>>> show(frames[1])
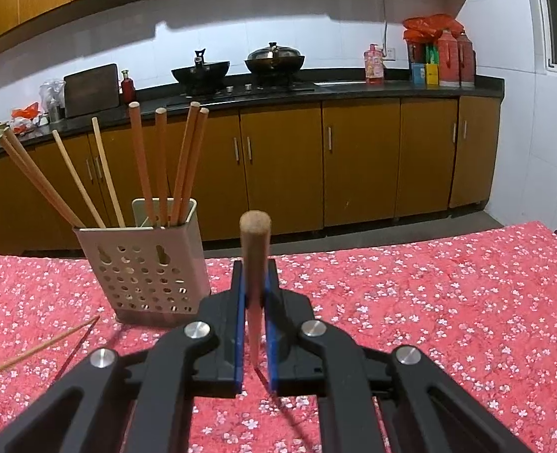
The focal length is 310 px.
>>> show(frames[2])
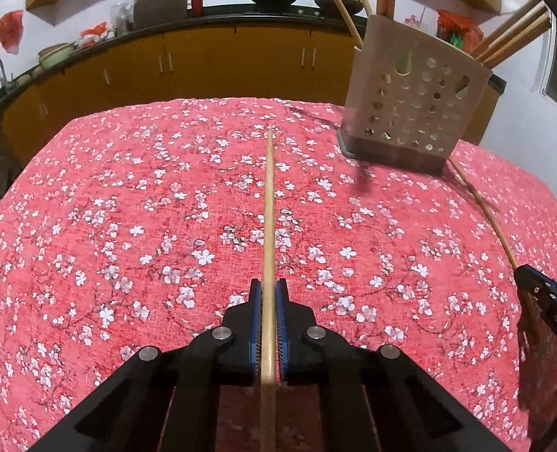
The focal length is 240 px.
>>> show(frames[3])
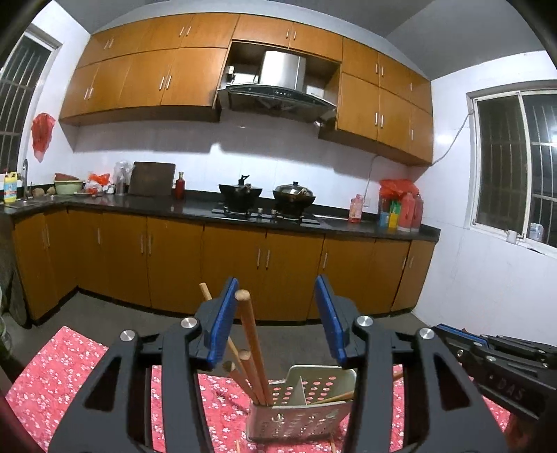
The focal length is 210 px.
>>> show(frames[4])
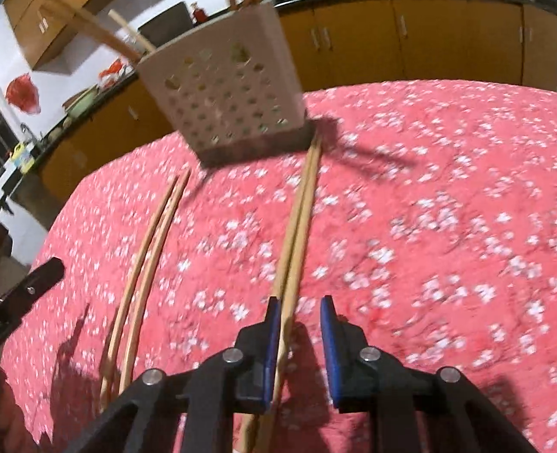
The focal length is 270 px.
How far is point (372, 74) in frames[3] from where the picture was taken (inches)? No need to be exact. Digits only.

55

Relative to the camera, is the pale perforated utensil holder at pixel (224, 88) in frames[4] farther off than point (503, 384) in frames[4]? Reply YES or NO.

YES

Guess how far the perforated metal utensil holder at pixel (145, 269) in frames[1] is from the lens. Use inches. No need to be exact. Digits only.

12

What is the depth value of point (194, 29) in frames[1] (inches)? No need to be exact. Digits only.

61

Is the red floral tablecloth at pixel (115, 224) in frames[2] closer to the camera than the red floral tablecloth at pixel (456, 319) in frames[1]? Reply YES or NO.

YES

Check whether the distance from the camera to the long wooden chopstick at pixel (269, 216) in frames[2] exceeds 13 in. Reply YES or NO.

NO

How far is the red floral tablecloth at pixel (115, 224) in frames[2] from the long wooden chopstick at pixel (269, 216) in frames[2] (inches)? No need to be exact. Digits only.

5

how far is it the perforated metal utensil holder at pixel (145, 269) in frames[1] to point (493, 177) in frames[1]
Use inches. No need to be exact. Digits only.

81

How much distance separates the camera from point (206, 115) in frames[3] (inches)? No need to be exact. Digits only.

58

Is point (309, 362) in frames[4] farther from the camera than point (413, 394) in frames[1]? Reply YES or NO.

YES

